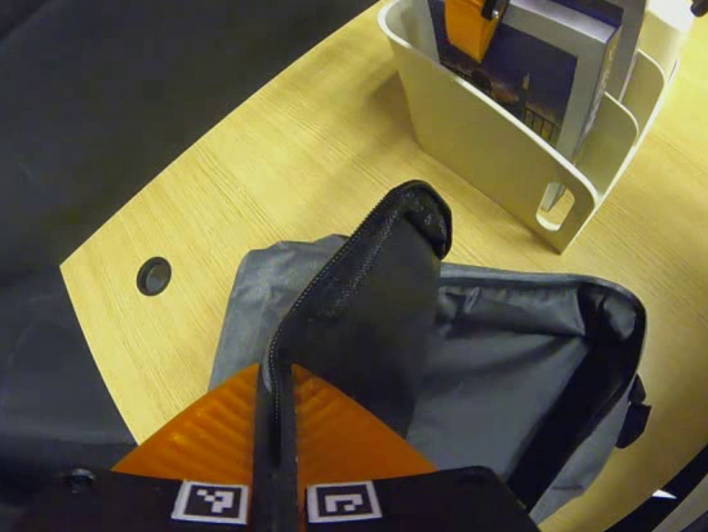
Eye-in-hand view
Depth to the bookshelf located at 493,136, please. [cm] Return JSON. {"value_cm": 32.0}
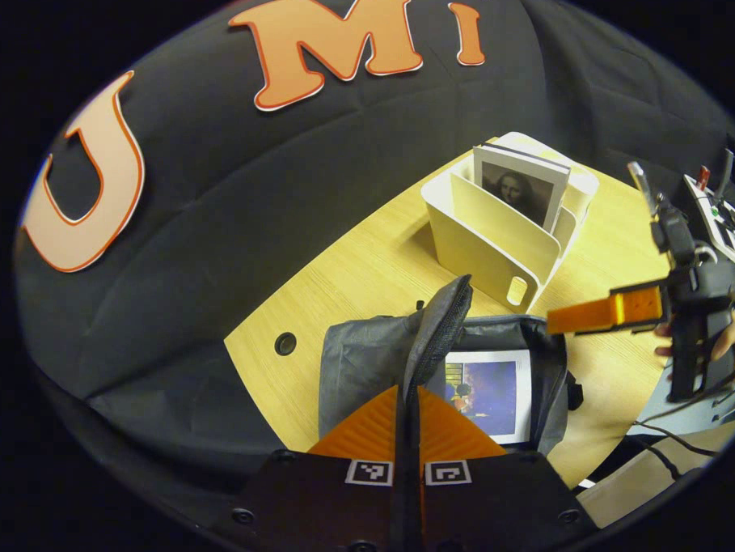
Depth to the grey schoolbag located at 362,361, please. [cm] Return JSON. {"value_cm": 41.5}
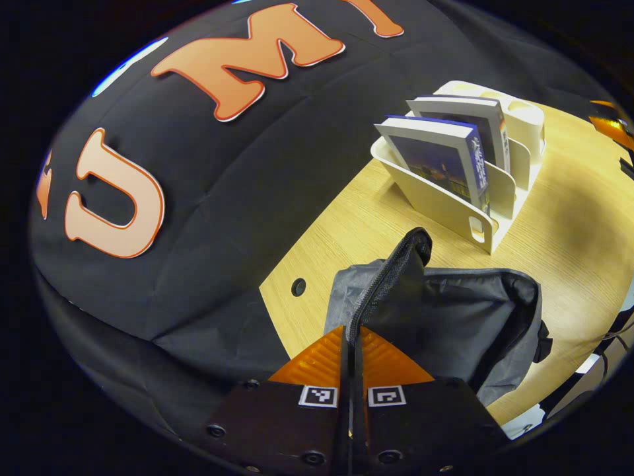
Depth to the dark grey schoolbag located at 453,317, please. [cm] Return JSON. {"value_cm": 26.9}
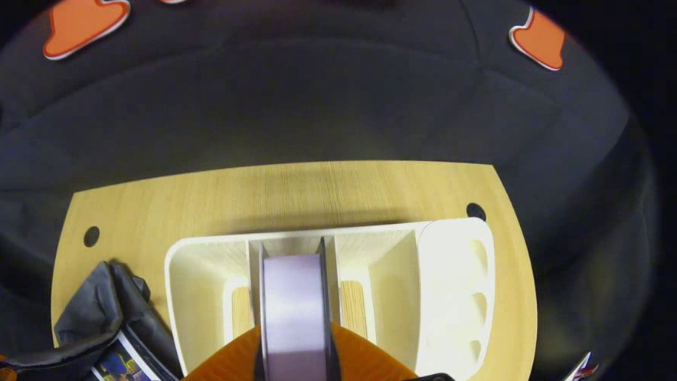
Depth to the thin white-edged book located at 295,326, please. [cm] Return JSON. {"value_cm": 10.8}
